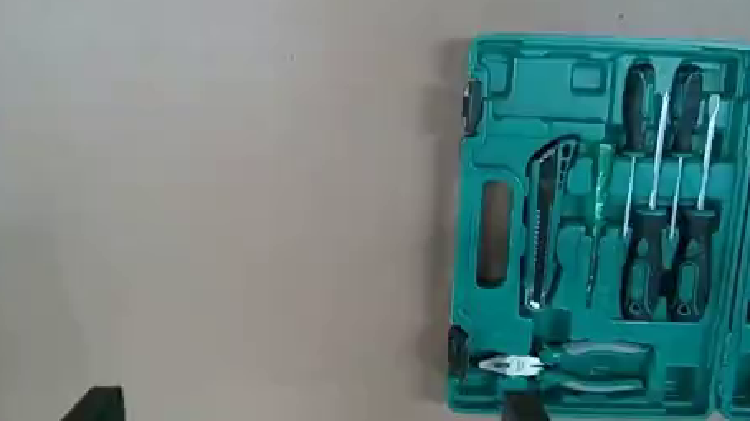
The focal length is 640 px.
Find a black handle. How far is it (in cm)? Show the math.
Position in the image: (643, 269)
Edge pixels: (638, 319), (651, 211)
Size in the image = √((651 − 638)² + (319 − 211)²) = 109 px
True size ≈ 10.4 cm
Distance from the camera = focal length × true size ÷ size in the image = 640 × 10.4 ÷ 109 = 61.1 cm
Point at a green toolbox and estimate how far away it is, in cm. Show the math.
Position in the image: (669, 195)
Edge pixels: (661, 417), (673, 41)
Size in the image = √((673 − 661)² + (417 − 41)²) = 376 px
True size ≈ 35.4 cm
Distance from the camera = focal length × true size ÷ size in the image = 640 × 35.4 ÷ 376 = 60.3 cm
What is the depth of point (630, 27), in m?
0.571
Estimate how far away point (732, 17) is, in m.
0.567
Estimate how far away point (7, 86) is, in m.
0.591
